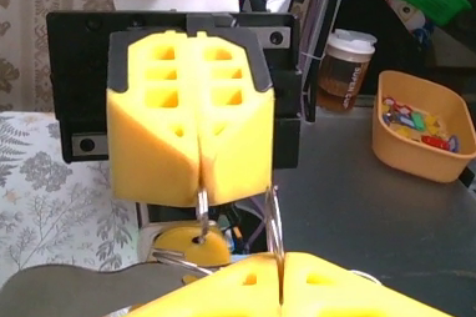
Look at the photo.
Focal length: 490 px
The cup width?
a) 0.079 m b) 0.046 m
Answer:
a)
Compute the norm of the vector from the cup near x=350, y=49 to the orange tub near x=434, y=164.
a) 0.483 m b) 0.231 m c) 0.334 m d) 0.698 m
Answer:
b)
